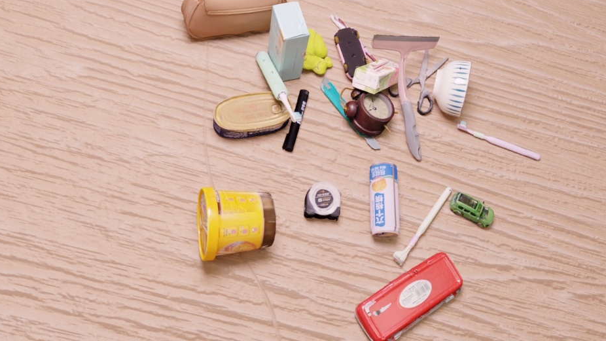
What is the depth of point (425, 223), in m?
1.124
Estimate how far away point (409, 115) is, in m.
1.178
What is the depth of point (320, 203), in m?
1.079
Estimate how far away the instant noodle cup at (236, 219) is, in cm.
100.4
